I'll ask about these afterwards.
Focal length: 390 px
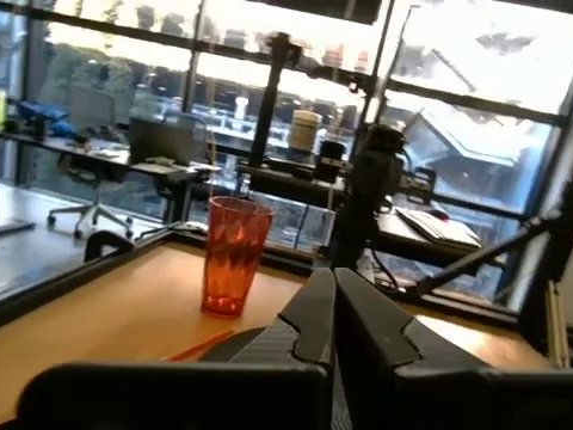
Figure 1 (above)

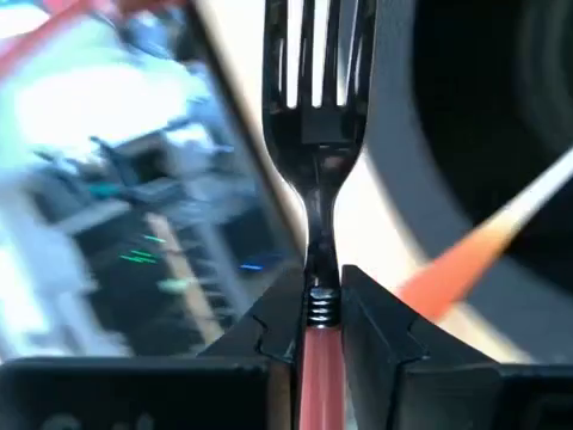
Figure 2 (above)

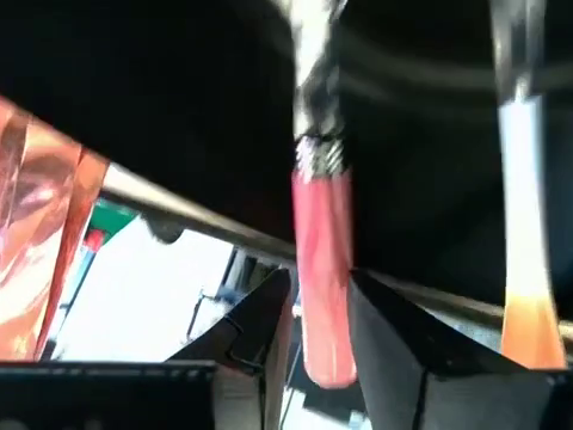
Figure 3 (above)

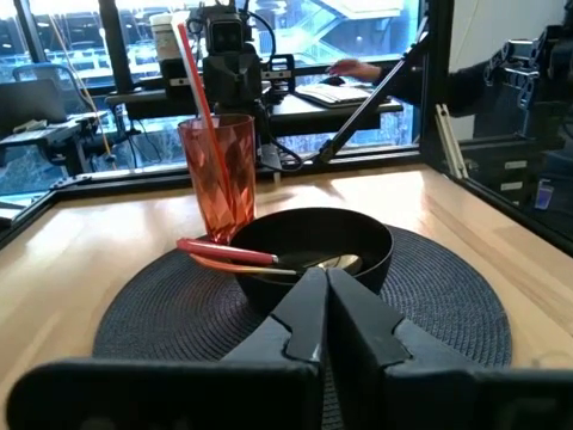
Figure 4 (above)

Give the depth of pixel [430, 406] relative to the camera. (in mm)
42 millimetres
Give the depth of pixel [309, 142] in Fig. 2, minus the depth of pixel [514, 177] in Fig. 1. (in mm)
-2905 millimetres
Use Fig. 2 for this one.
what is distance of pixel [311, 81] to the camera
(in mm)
106 millimetres
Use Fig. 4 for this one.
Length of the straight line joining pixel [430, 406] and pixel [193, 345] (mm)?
320 millimetres
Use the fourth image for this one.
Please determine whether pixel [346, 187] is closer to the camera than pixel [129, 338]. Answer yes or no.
no
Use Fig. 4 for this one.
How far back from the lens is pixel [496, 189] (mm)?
749 millimetres
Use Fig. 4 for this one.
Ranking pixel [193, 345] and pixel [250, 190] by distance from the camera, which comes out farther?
pixel [250, 190]
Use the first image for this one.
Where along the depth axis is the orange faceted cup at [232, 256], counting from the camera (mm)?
518 millimetres
